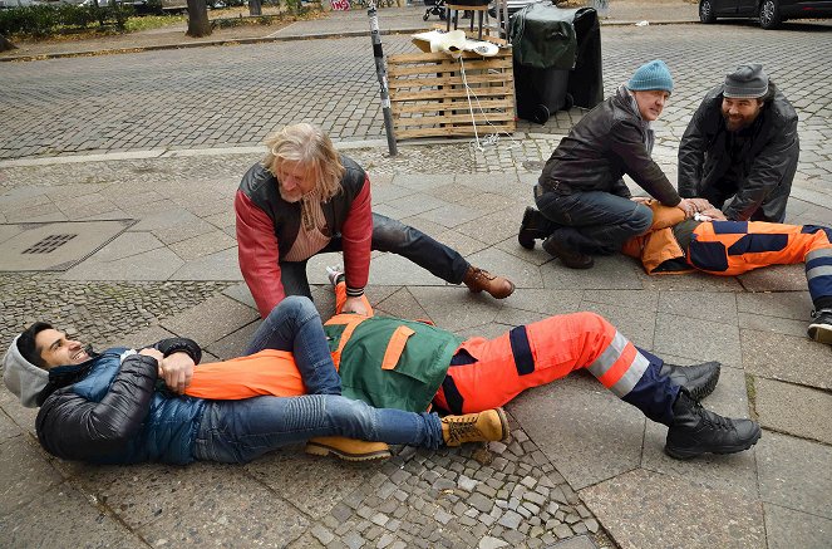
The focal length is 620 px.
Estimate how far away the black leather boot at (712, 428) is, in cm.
234.0
